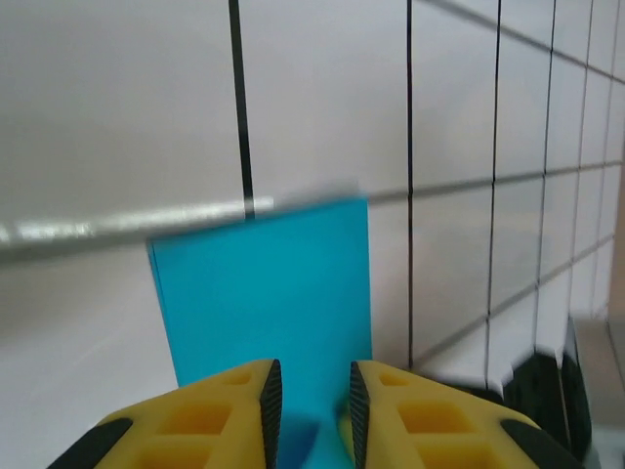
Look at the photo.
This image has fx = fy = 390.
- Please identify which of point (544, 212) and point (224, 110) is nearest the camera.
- Point (224, 110) is nearer the lens.
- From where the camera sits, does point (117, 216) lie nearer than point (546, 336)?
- Yes.
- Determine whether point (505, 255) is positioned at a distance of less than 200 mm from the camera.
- No.
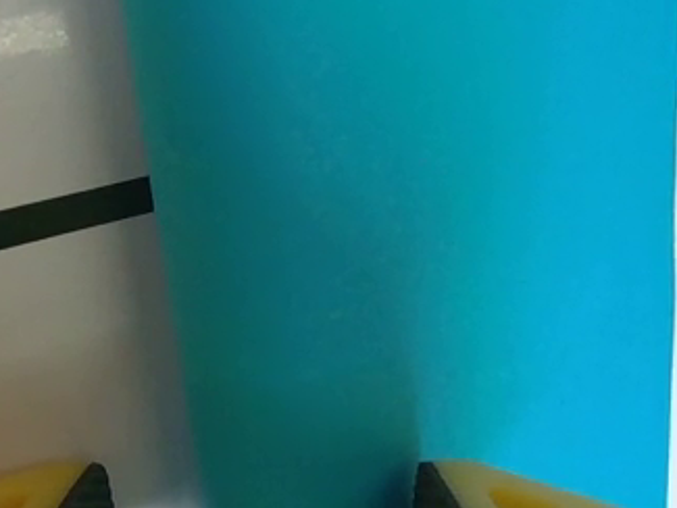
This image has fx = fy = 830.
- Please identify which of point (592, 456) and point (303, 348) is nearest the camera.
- Point (303, 348) is nearer the lens.
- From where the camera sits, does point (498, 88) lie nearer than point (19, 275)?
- No.
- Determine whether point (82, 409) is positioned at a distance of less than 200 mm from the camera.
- Yes.
